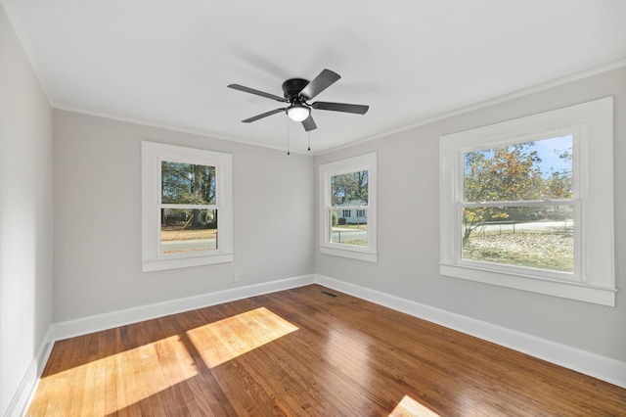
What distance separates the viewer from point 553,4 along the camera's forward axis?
1550 mm

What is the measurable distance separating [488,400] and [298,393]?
137 centimetres

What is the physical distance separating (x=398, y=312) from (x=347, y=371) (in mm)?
1557

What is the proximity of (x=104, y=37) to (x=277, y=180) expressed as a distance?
3042mm

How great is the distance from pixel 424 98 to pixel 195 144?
9.87 feet

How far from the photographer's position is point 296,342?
283 centimetres

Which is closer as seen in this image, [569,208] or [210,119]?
[569,208]

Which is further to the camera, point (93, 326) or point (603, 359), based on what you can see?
point (93, 326)

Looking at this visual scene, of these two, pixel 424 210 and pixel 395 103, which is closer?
pixel 395 103

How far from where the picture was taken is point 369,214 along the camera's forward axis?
4.13 metres

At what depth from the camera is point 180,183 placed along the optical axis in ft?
12.3

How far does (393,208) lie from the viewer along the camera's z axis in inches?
149

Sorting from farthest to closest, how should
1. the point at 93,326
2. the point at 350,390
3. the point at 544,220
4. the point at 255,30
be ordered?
the point at 93,326
the point at 544,220
the point at 350,390
the point at 255,30

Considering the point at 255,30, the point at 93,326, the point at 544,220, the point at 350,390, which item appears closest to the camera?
the point at 255,30

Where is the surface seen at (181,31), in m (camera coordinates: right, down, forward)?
(-0.85, -1.14, 1.76)

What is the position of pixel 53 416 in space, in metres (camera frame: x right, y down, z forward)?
(-1.72, 1.38, 1.80)

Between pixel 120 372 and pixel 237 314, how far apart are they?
1.42m

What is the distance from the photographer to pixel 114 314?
3203 mm

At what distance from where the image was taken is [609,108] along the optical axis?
2.17m

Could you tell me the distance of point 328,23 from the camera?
1670mm

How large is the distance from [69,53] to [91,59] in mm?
122

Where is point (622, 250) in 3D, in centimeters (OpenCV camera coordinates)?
(242, 33, 213)

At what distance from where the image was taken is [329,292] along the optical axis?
4.54 metres
